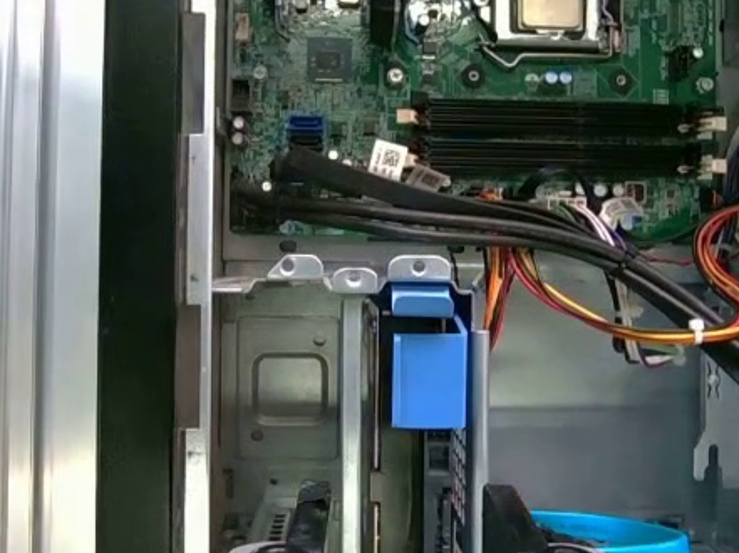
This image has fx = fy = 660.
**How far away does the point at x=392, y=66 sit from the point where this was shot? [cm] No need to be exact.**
Maybe 32 centimeters.

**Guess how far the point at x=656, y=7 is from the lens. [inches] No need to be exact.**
I'd estimate 13 inches.

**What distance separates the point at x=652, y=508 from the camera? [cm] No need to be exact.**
Its depth is about 35 centimeters.

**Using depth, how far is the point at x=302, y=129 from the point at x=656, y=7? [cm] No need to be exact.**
Close to 19 centimeters.

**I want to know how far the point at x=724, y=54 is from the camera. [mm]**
Its depth is about 335 millimeters.

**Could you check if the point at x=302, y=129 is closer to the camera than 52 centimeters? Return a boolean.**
True

